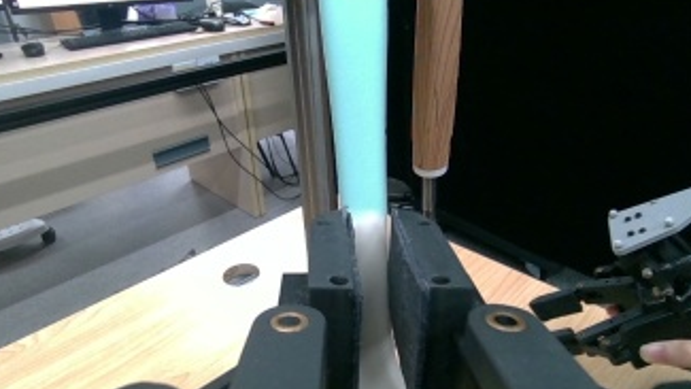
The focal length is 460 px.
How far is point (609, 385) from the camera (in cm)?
42.0
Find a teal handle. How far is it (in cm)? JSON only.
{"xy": [362, 105], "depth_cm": 10.2}
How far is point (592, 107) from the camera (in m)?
1.037
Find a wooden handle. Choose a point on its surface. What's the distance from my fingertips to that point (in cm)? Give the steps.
Where the fingertips would meet: pixel (363, 249), depth ≈ 11.2 cm
Wooden handle: pixel (434, 137), depth ≈ 18.9 cm
Forward = object depth - fingertip depth = 18.9 - 11.2 = 7.7 cm
Right of the fingertips ≈ 3.7 cm
Down from the fingertips ≈ -4.2 cm
Straight-line distance = √(forward² + right² + down²) = √(7.7² + 3.7² + (-4.2)²) = 9.5 cm
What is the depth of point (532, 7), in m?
1.053
